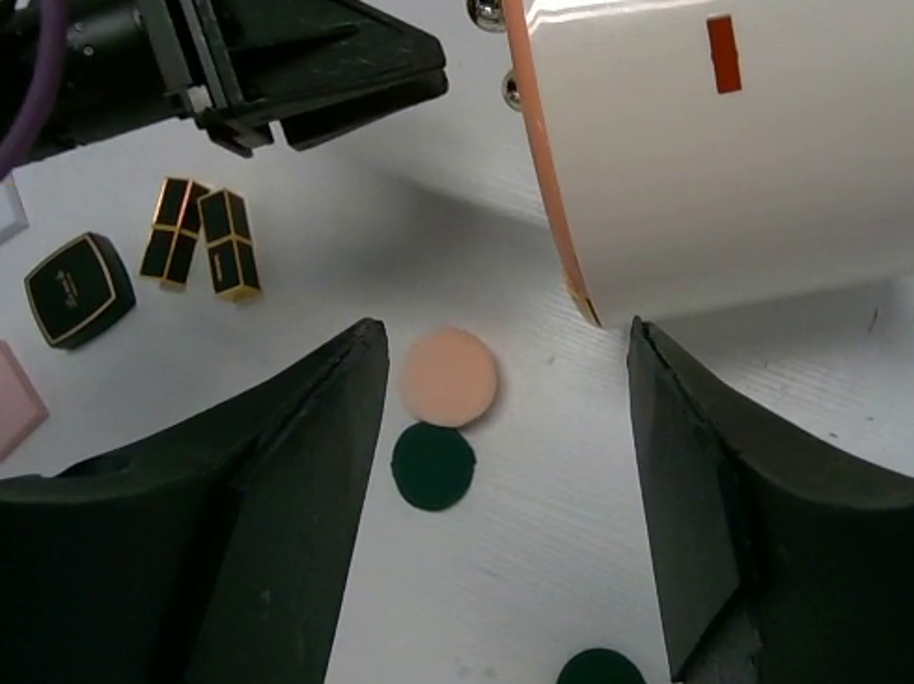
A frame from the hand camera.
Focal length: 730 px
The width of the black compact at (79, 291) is 7.1 centimeters.
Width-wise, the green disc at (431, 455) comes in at 5.1 centimeters.
